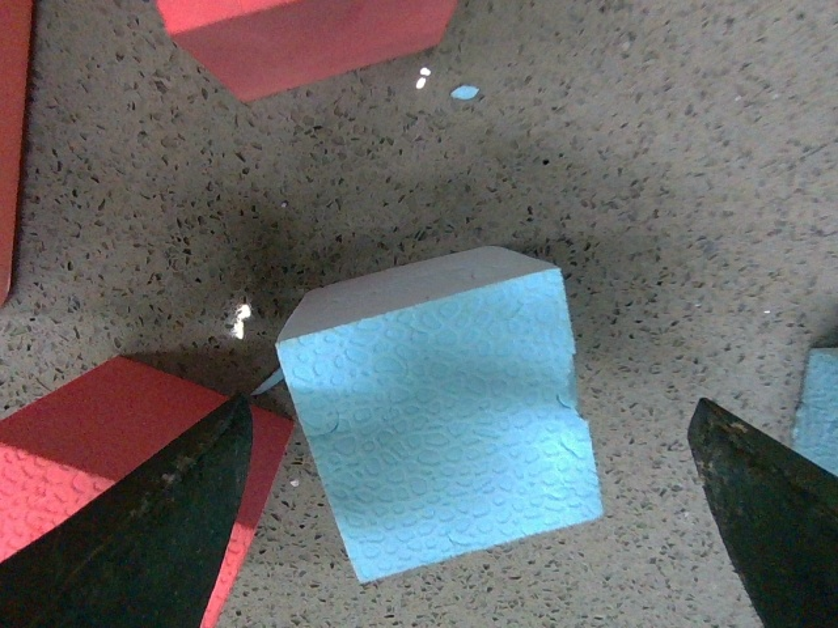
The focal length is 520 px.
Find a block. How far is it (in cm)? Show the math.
Position in the image: (428, 369)
Edge pixels: (311, 443), (573, 371)
Apparent size = sqrt((573 - 311)^2 + (443 - 371)^2) = 272 px
True size: about 5.4 cm
Depth = focal length * true size / apparent size = 520 * 5.4 / 272 = 10.3 cm
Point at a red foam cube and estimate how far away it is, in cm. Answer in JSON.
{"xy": [83, 437], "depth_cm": 11.0}
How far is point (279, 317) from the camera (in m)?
0.157
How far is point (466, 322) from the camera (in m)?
0.101
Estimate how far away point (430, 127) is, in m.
0.151
